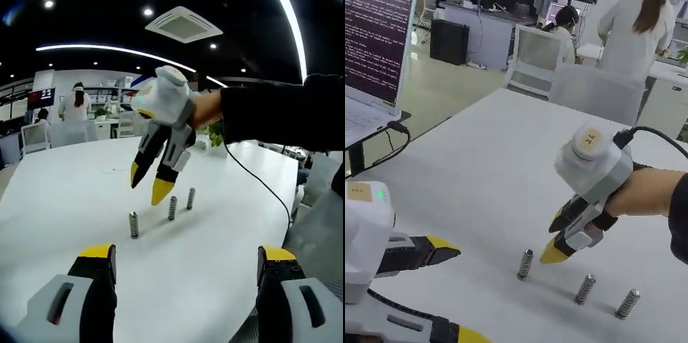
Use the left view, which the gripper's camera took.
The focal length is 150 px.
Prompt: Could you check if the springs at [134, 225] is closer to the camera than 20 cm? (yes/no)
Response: no

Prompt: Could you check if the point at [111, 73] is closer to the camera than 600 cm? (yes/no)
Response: yes

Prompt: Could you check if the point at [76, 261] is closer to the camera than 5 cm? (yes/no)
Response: no

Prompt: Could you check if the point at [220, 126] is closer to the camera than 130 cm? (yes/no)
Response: yes

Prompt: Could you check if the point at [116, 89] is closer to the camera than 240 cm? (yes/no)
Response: no

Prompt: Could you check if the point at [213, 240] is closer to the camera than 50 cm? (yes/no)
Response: yes

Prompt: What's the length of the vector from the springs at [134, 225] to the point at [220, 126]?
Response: approximately 75 cm

